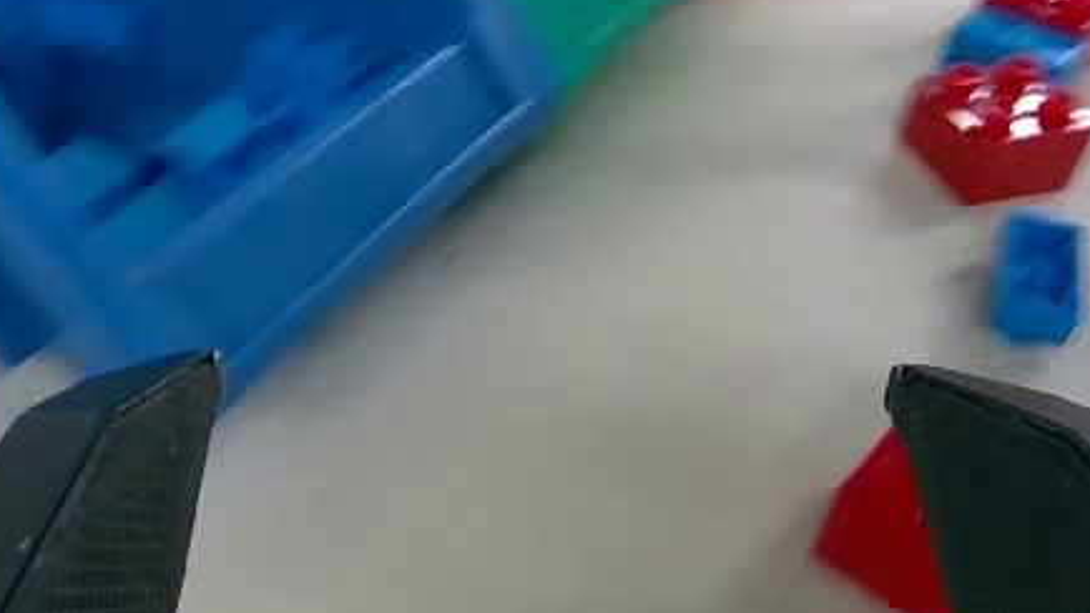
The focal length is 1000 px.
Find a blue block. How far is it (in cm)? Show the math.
Location: (1043, 249)
Edges: (995, 280), (1081, 280)
Span in the image = 1081 - 995 = 86 px
Real span ≈ 1.8 cm
Depth = focal length * real span / span in the image = 1000 * 1.8 / 86 = 20.9 cm
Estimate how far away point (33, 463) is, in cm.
7.1
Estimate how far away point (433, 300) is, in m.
0.221
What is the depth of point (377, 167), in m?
0.195
